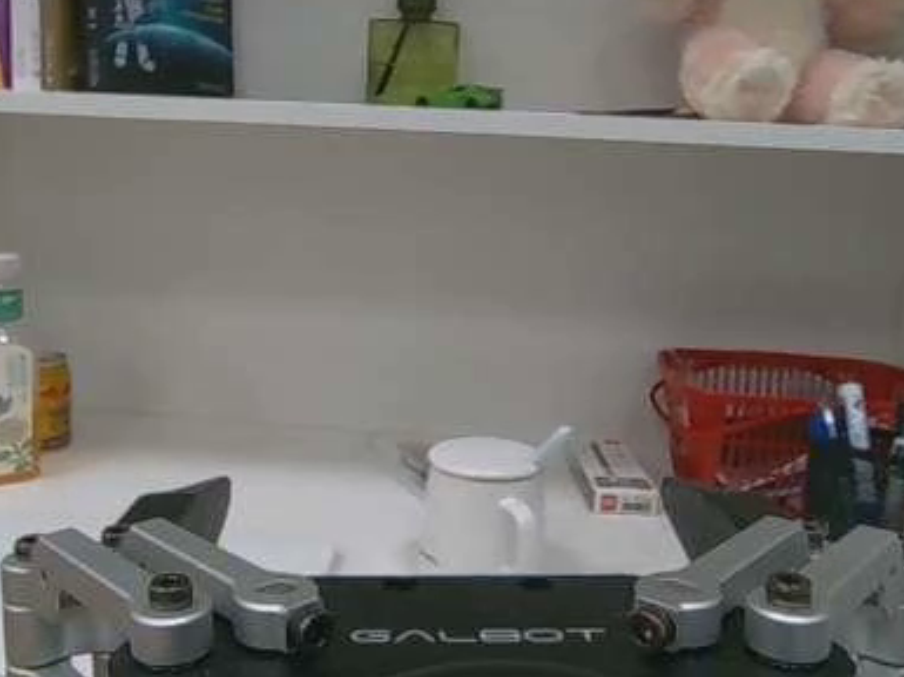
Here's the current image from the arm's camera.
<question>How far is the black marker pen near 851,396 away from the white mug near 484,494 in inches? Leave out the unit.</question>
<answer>12.8</answer>
